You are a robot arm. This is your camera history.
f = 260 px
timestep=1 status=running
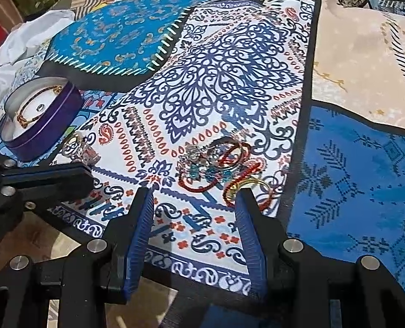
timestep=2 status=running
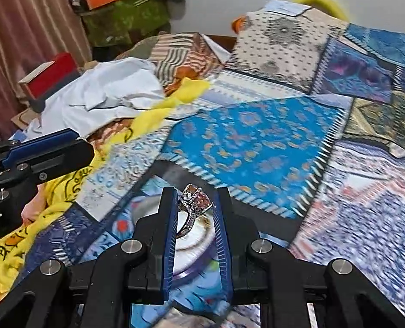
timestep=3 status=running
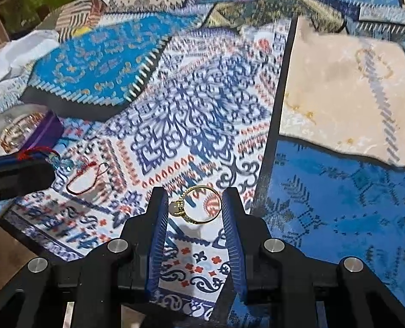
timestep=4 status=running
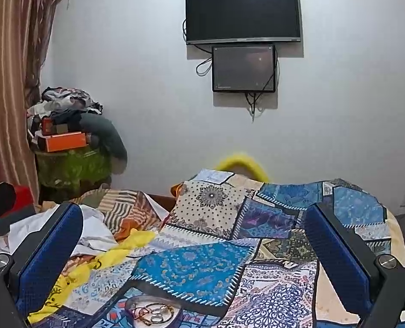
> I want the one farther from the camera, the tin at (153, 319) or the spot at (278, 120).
The spot at (278, 120)
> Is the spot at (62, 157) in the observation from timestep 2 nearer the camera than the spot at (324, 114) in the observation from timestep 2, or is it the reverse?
The spot at (62, 157) in the observation from timestep 2
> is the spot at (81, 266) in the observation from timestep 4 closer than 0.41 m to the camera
Nope
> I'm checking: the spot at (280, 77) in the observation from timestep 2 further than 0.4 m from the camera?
Yep
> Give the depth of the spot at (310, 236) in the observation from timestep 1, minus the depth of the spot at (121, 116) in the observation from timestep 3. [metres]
-0.090 m
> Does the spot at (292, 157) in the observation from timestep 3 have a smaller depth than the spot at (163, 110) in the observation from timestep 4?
Yep
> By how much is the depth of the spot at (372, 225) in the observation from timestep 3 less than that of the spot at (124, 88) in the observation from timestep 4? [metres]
1.748 m
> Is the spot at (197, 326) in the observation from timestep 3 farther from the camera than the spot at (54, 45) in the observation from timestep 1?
Nope
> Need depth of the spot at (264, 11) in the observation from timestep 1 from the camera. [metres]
0.225 m
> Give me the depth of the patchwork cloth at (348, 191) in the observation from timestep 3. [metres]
0.154 m
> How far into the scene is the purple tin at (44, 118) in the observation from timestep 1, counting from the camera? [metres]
0.223 m
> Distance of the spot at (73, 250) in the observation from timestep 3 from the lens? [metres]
0.141 m
